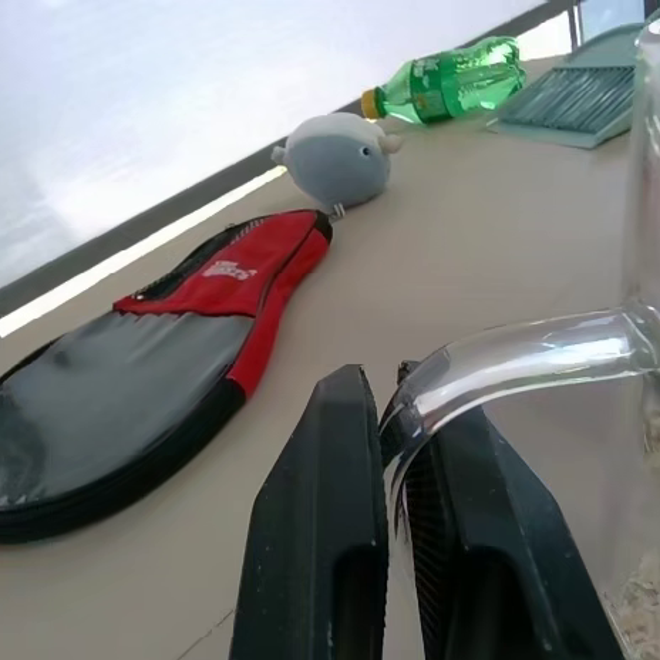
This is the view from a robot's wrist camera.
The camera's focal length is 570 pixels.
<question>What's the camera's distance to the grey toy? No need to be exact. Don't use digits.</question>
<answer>forty-one centimetres</answer>
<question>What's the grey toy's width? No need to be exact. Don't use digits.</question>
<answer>eight centimetres</answer>
